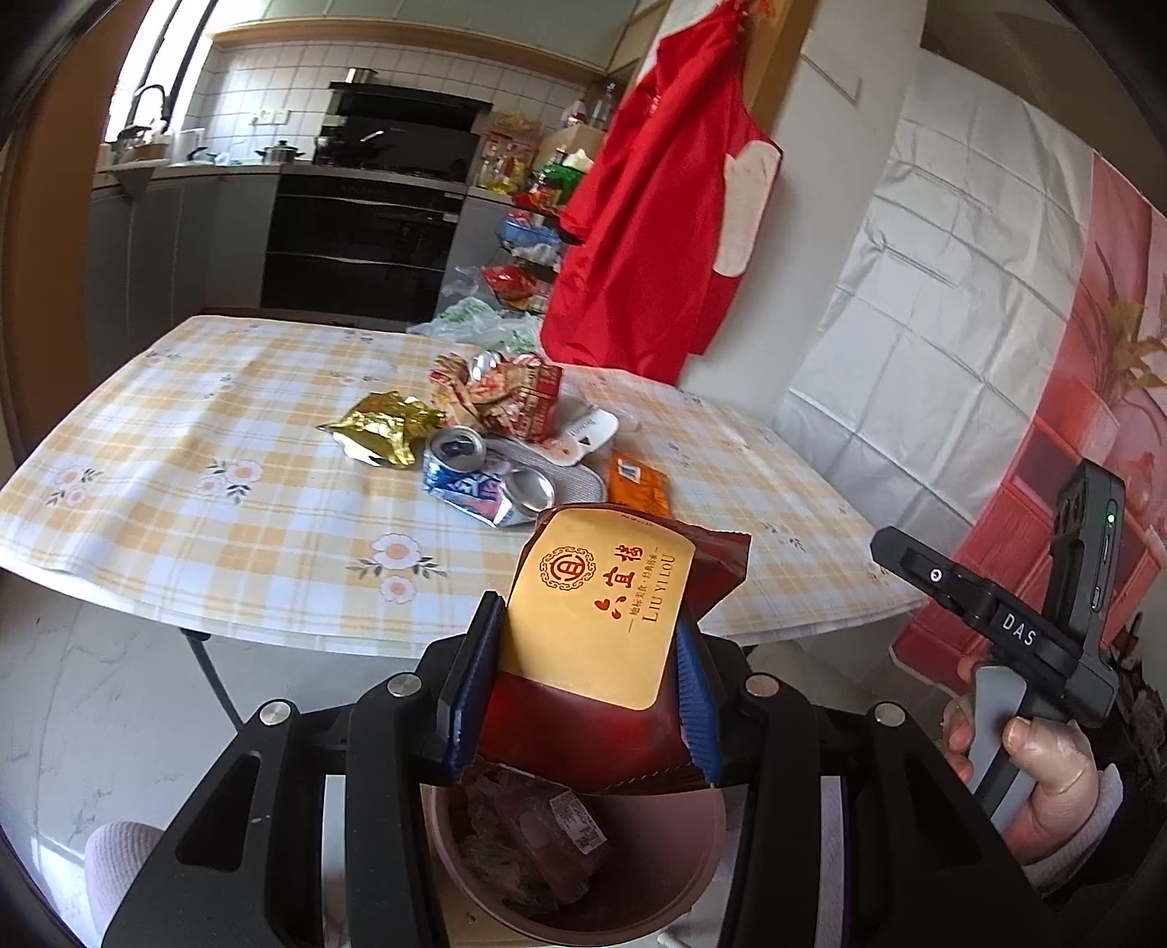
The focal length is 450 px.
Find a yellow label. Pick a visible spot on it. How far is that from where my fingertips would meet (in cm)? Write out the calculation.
Where the fingertips would meet: at (579, 601), depth ≈ 13.1 cm
Yellow label: at (593, 607), depth ≈ 11.1 cm
Ahead = object depth - fingertip depth = 11.1 - 13.1 = -2.0 cm
Right of the fingertips ≈ 0.4 cm
Down from the fingertips ≈ -0.4 cm
Straight-line distance = √(ahead² + right² + down²) = √((-2.0)² + 0.4² + (-0.4)²) = 2.1 cm
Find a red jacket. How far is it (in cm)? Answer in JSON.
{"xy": [646, 291], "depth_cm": 75.9}
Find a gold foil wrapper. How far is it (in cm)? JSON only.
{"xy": [383, 423], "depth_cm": 42.0}
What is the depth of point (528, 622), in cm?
10.9
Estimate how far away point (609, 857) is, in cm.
39.9
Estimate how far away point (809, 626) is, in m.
0.415
